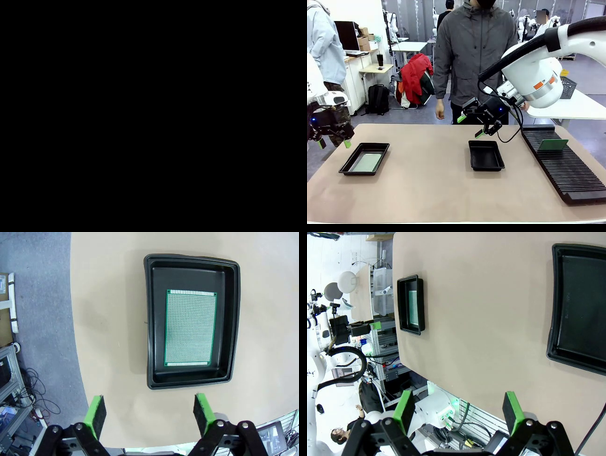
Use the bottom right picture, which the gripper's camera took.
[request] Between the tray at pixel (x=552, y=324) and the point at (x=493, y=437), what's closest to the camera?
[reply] tray at pixel (x=552, y=324)
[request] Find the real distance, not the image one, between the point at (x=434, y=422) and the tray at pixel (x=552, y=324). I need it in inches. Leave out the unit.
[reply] 26.0
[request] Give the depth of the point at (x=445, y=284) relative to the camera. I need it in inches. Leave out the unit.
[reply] 16.6
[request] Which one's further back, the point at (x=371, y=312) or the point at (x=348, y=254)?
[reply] point at (x=348, y=254)
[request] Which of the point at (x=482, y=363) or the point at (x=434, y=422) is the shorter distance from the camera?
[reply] point at (x=482, y=363)
